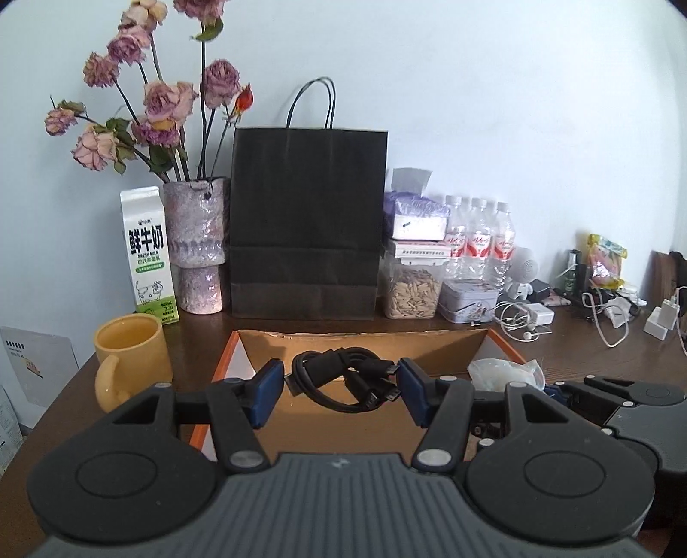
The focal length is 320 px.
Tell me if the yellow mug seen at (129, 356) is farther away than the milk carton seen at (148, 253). no
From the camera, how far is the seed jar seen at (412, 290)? 55.7 cm
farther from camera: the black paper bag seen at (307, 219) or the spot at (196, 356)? the black paper bag seen at (307, 219)
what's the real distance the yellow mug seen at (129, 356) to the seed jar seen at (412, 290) 45.3 cm
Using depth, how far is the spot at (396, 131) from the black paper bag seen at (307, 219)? 26.2 cm
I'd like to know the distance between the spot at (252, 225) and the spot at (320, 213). 11.3 cm
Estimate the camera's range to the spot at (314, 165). 48.9 cm
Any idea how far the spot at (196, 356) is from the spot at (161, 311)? 12.7 cm
